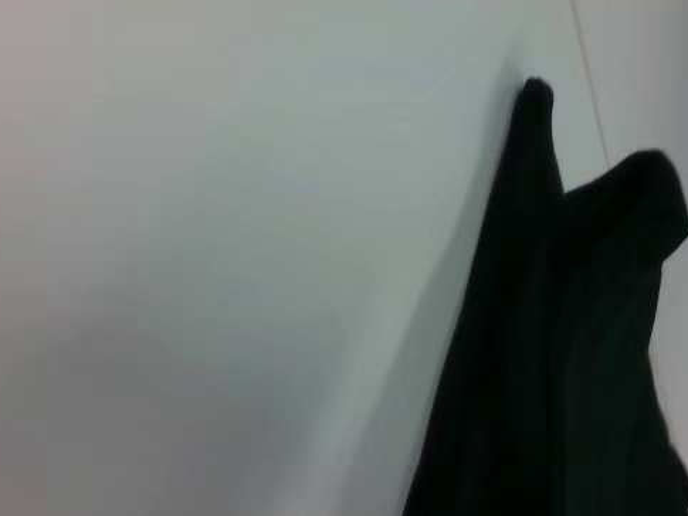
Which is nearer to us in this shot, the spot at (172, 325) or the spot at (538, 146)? the spot at (172, 325)
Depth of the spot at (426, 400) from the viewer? ~225 millimeters
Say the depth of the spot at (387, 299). ~210 millimeters
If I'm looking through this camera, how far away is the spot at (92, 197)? ~127 millimeters
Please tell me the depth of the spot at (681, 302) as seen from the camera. ~607 millimeters
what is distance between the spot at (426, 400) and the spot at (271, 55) ~101 millimeters
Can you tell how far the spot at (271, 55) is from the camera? ~171 millimeters
